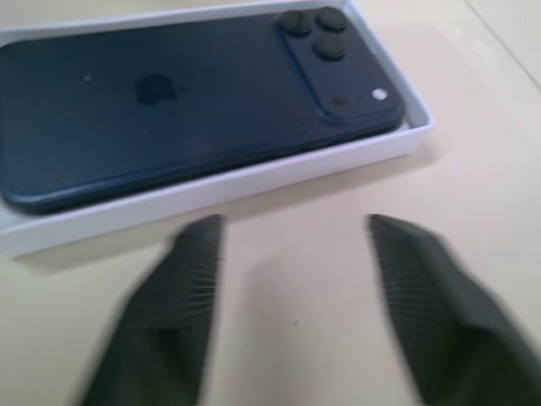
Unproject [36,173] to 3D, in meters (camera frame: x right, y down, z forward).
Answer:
(-0.083, -0.010, 0.117)

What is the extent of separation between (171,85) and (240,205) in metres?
0.061

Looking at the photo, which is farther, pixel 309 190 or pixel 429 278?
pixel 309 190

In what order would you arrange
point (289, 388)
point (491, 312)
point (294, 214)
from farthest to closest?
1. point (294, 214)
2. point (289, 388)
3. point (491, 312)

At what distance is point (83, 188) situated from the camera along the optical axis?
0.383 ft

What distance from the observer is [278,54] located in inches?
6.53

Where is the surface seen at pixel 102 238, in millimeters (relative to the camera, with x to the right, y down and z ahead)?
(-66, 14, 131)

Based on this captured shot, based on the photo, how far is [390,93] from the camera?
165mm

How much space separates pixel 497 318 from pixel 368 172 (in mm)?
115

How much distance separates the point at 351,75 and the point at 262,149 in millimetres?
68

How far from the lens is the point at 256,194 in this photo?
5.94 inches

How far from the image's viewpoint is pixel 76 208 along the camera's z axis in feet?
0.393

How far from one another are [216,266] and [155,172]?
53 mm

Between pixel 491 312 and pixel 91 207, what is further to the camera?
pixel 91 207

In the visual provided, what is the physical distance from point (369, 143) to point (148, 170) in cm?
9.7

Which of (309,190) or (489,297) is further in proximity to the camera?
(309,190)

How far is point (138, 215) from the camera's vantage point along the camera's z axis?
0.127 metres

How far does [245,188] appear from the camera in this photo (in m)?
0.142

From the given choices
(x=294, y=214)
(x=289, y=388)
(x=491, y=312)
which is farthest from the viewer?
(x=294, y=214)

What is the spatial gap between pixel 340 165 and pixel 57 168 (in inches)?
4.66

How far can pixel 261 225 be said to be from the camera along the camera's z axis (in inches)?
5.72

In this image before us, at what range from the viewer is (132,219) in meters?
0.129

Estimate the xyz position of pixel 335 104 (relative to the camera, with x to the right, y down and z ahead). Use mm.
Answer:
(30, -46, 155)
